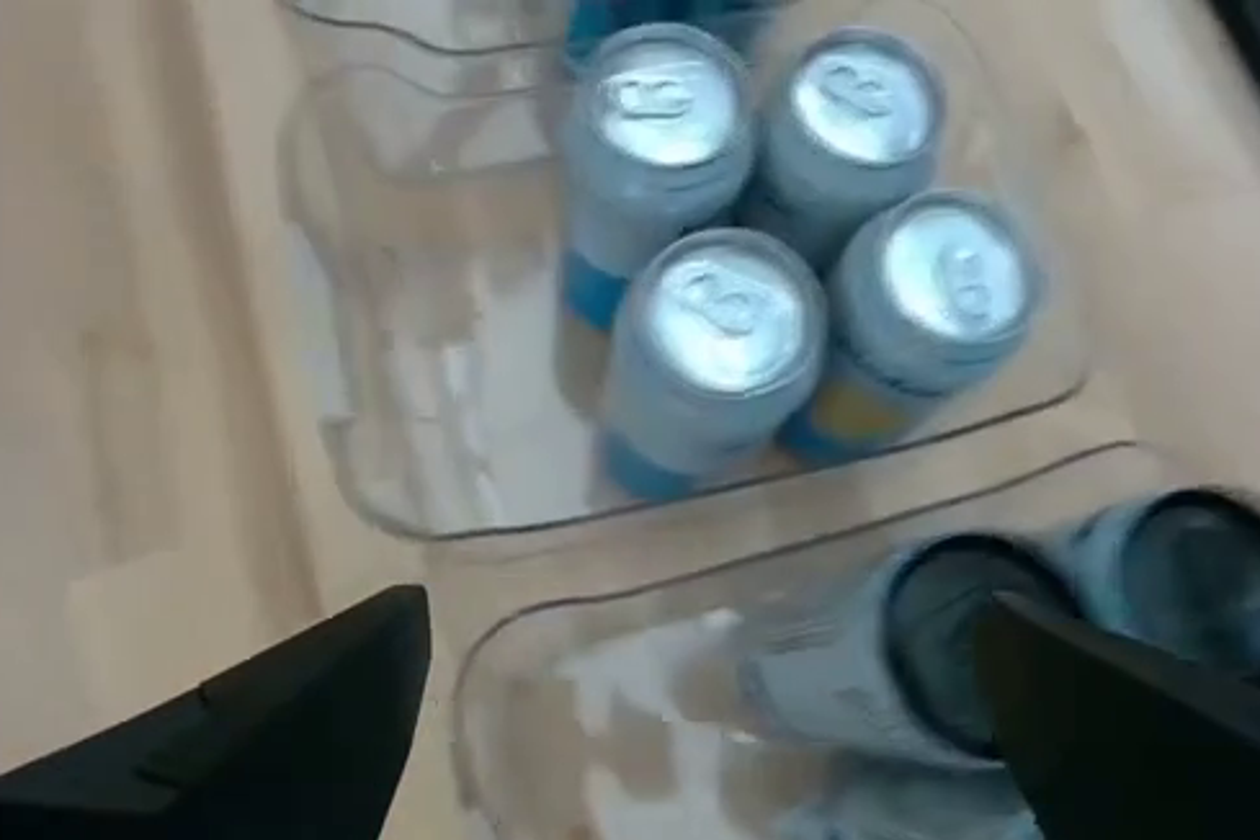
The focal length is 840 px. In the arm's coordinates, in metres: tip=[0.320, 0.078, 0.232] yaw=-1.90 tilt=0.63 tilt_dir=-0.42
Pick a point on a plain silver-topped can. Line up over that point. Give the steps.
Plain silver-topped can: at (854, 124)
Where the gripper would land: (615, 671)
Offset right in the picture ≈ 0.071 m
Offset up in the picture ≈ 0.171 m
Picture right, in the arm's axes = (cos(yaw), sin(yaw)) = (cos(-1.90), sin(-1.90)) = (-0.323, -0.946)
Picture up, in the arm's axes = (-sin(yaw), cos(yaw)) = (0.946, -0.323)
Move = offset right × picture right + offset up × picture up = 0.071 × (-0.323, -0.946) + 0.171 × (0.946, -0.323) = (0.139, -0.122) m
New position = tip + move = (0.320, 0.078) + (0.139, -0.122) = (0.459, -0.044) m
Length of the move = √(0.139² + (-0.122)²) = 0.185 m
Lined up before the move (within 0.02 m)? 0.185 ≥ 0.02, so no
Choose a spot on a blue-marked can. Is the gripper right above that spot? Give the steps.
Blue-marked can: at (720, 331)
Where the gripper would land: (615, 671)
Offset right in the picture ≈ 0.025 m
Offset up in the picture ≈ 0.095 m
Picture right, in the arm's axes = (cos(yaw), sin(yaw)) = (cos(-1.90), sin(-1.90)) = (-0.323, -0.946)
Picture up, in the arm's axes = (-sin(yaw), cos(yaw)) = (0.946, -0.323)
Move = offset right × picture right + offset up × picture up = 0.025 × (-0.323, -0.946) + 0.095 × (0.946, -0.323) = (0.082, -0.054) m
New position = tip + move = (0.320, 0.078) + (0.082, -0.054) = (0.402, 0.024) m
Length of the move = √(0.082² + (-0.054)²) = 0.098 m
Lined up (within 0.02 m)? 0.098 ≥ 0.02, so no
